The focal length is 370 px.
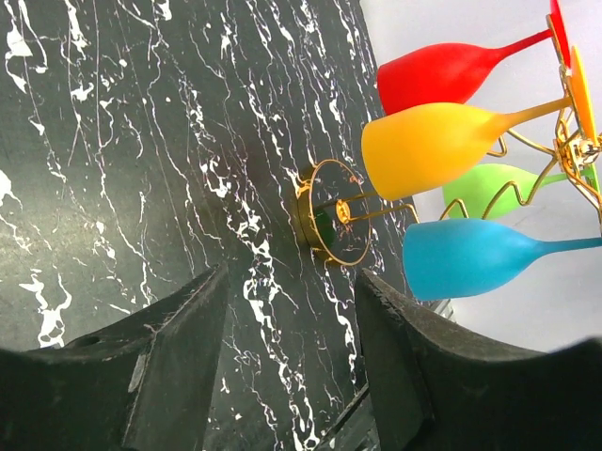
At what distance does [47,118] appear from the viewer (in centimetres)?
27.1

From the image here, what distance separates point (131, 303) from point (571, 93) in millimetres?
362

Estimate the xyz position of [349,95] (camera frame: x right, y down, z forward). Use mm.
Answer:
(99, -238, 659)

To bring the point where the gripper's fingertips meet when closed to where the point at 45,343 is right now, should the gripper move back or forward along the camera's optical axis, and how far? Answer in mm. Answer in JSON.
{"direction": "forward", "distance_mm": 96}

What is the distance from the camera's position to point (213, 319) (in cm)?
12.4

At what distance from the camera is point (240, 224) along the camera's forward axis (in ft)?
1.32

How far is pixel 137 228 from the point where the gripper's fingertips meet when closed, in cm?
20.8

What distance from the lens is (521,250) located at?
320 mm

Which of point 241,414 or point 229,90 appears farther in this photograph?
point 229,90

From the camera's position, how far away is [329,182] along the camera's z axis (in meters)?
0.52

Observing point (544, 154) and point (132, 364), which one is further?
point (544, 154)

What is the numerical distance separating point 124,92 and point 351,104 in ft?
1.42

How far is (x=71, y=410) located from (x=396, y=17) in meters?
0.92

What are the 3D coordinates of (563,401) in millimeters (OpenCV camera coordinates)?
(28, 18, 38)

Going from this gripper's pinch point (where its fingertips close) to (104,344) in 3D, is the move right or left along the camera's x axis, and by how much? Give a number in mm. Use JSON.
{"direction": "left", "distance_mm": 35}

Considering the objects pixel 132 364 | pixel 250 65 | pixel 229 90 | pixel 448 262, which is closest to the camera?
pixel 132 364

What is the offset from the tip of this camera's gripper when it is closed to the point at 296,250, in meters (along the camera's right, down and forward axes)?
(0.005, 0.009, 0.318)

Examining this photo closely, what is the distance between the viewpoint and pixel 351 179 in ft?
1.86

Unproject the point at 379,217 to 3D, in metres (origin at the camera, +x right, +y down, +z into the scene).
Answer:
(0.153, -0.019, 0.662)

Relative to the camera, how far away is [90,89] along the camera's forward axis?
30.1 centimetres

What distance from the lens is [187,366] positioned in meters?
0.10

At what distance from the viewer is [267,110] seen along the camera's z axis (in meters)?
0.47

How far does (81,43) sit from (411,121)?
0.935ft

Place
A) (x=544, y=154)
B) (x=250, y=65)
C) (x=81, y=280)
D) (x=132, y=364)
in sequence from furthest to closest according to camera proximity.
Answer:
(x=544, y=154), (x=250, y=65), (x=81, y=280), (x=132, y=364)

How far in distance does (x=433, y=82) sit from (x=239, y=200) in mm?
238

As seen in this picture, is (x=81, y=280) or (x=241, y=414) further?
(x=241, y=414)

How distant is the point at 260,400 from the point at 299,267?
161 millimetres
